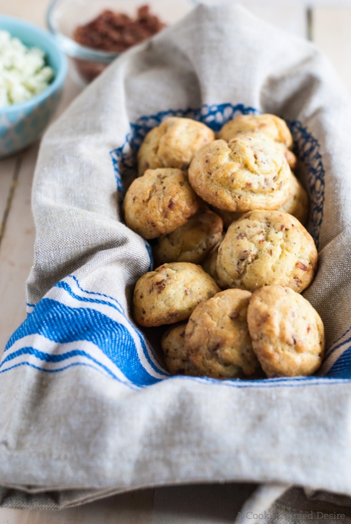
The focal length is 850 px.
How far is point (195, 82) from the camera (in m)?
0.59
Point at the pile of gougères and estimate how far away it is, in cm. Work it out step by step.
Location: (225, 249)
Endpoints: (200, 123), (253, 377)
Apparent size = √((253 - 200)² + (377 - 123)²) = 259 px
Real size ≈ 14.5 cm
Distance = focal length · real size / apparent size = 850 · 14.5 / 259 = 47.6 cm
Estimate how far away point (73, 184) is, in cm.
50.7
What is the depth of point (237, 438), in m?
0.40
